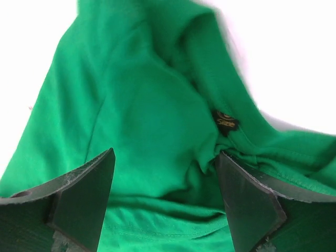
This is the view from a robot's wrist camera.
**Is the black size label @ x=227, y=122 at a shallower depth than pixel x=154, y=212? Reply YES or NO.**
YES.

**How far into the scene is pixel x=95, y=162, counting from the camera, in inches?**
About 4.6 inches.

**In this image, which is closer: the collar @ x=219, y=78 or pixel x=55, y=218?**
Pixel x=55, y=218.

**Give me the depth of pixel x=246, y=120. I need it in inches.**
About 5.5 inches.

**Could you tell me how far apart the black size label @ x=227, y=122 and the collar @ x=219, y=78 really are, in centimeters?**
About 3.0 centimeters.

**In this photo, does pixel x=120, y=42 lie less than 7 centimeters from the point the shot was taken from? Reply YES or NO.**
NO.

